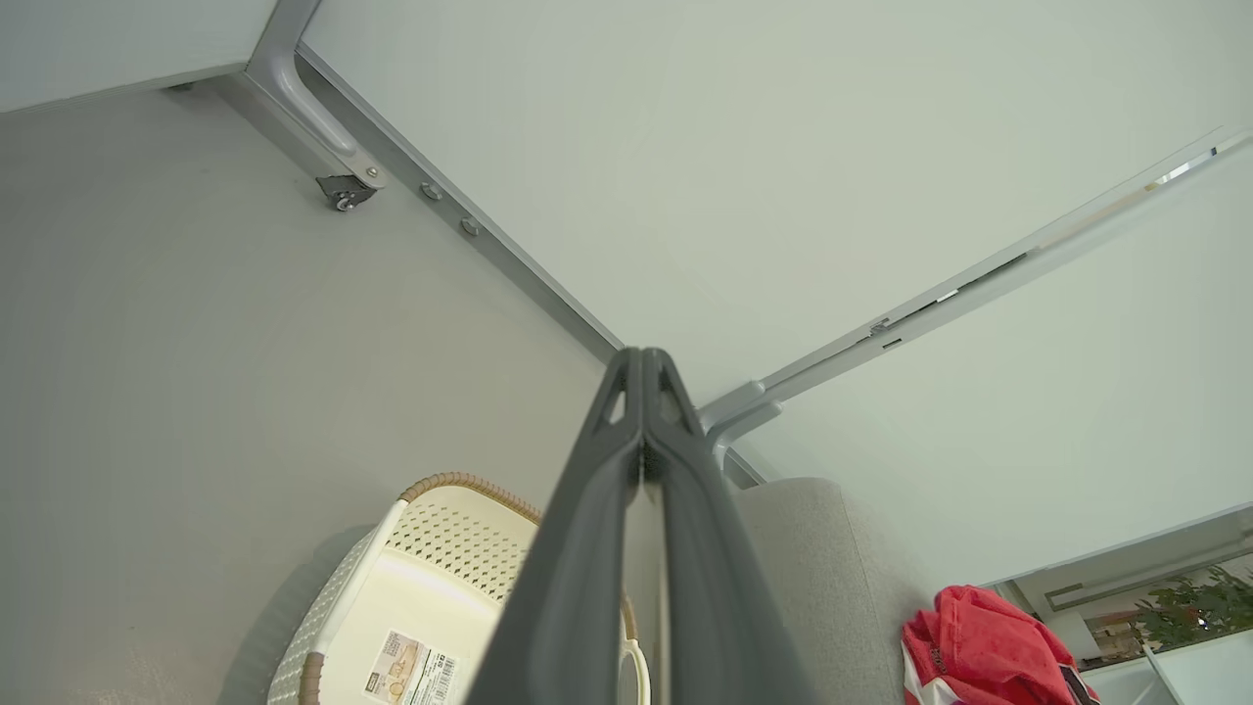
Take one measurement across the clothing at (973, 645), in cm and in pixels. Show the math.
Actual size ≈ 17.4 cm
Edge pixels: (902, 645), (1063, 645)
Size in pixels = 1063 - 902 = 161 px
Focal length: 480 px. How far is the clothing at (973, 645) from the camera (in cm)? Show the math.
Distance from the camera = focal length * actual size / size in pixels = 480 * 17.4 / 161 = 51.9 cm
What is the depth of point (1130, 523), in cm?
108.1
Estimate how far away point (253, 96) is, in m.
0.60
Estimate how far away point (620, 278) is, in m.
0.85
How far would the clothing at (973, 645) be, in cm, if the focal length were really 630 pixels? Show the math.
Distance from the camera = focal length * actual size / size in pixels = 630 * 17.4 / 161 = 68.1 cm
